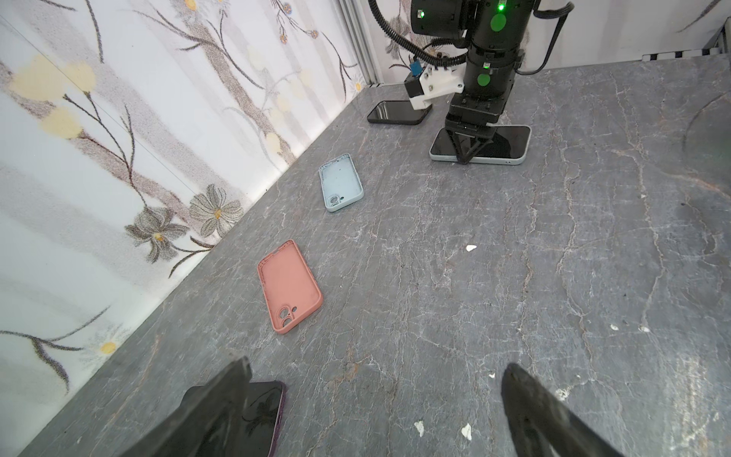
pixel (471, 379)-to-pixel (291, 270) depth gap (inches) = 6.5
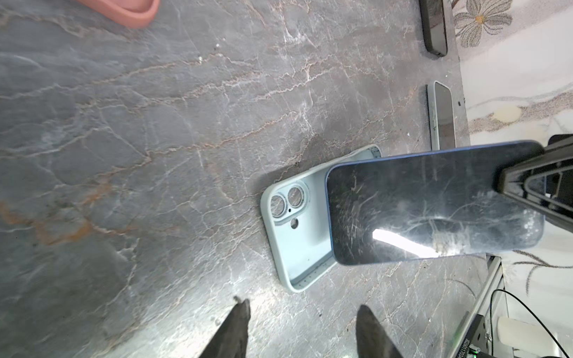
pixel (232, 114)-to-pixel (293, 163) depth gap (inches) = 1.1
